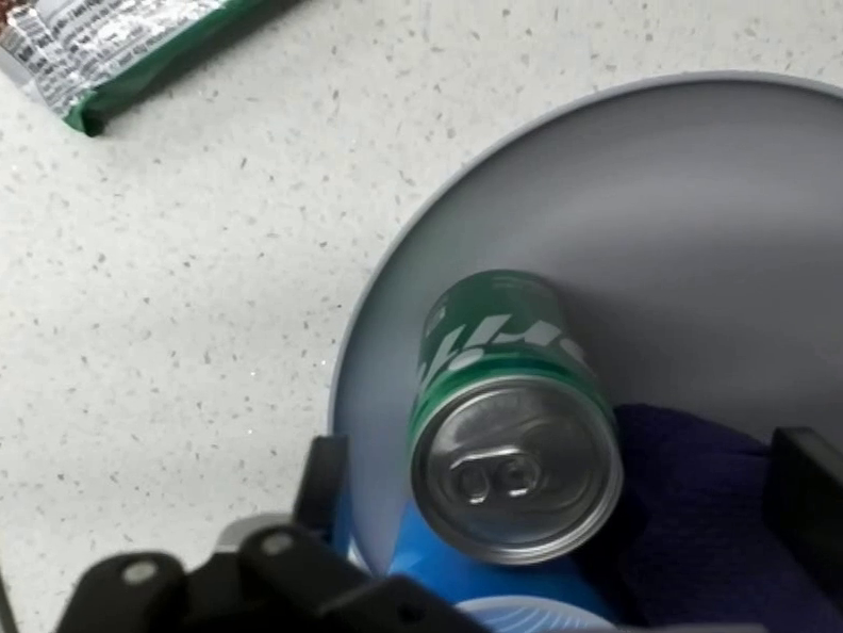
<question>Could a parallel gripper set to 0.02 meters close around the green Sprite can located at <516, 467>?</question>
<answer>no</answer>
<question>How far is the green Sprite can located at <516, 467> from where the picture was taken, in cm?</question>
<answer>20.2 centimeters</answer>
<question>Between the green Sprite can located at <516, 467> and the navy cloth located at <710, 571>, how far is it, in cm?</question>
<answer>9.4 centimeters</answer>
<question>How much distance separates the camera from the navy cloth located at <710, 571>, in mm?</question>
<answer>252 millimeters</answer>
